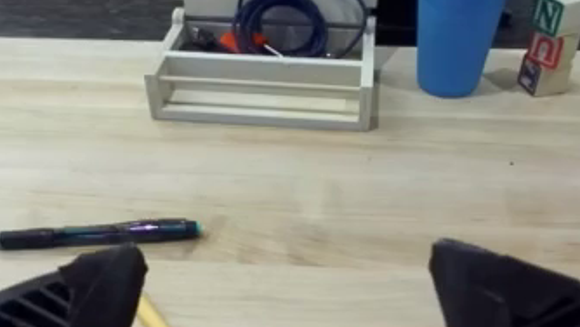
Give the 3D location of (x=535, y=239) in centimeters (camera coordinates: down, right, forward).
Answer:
(5.0, 16.2, 41.8)

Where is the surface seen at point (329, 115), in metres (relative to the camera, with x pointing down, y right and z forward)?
(-0.038, 0.032, 0.524)

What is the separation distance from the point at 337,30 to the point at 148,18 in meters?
2.503

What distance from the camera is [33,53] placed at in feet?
2.094

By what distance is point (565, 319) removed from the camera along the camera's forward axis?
5.46 inches

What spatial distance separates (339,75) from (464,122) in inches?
4.37

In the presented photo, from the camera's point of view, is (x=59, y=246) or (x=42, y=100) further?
(x=42, y=100)

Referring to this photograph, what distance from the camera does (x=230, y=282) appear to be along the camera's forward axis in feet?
1.266

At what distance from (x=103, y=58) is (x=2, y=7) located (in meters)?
2.728

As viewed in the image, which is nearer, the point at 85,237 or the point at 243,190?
the point at 85,237

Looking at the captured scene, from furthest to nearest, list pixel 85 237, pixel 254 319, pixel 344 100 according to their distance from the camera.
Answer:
1. pixel 344 100
2. pixel 85 237
3. pixel 254 319

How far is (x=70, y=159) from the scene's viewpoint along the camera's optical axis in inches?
19.42

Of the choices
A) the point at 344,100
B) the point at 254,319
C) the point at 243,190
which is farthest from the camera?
the point at 344,100

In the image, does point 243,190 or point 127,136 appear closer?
point 243,190

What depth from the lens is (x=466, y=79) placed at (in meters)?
0.554

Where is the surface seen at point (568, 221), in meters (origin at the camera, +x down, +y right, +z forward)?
(0.040, 0.189, 0.431)

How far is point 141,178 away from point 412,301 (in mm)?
220

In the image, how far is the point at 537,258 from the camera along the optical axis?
15.87 inches

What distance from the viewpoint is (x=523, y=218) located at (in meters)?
0.434

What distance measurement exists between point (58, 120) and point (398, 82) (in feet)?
0.990

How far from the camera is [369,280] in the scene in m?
0.387

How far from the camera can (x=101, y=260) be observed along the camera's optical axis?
6.67 inches

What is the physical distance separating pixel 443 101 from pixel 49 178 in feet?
1.088
